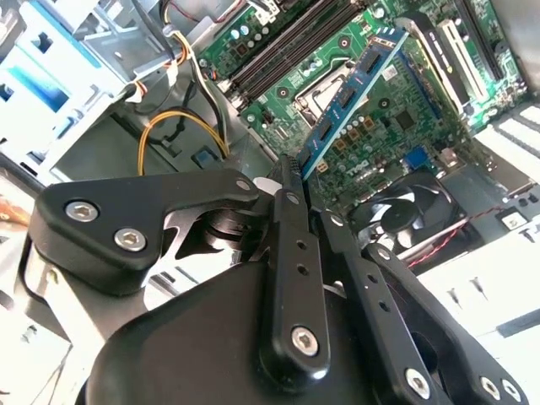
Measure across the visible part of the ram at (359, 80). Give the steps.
True size ≈ 7.2 cm
Endpoints: (300, 163), (396, 29)
Size in pixels = √((396 - 300)² + (163 - 29)²) = 165 px
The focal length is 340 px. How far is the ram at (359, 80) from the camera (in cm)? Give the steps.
Depth = focal length × true size / size in pixels = 340 × 7.2 / 165 = 14.8 cm
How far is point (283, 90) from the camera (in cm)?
34.2
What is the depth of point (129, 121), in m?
0.365
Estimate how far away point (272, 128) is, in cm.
36.4
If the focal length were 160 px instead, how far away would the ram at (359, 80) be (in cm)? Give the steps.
Depth = focal length × true size / size in pixels = 160 × 7.2 / 165 = 7.0 cm
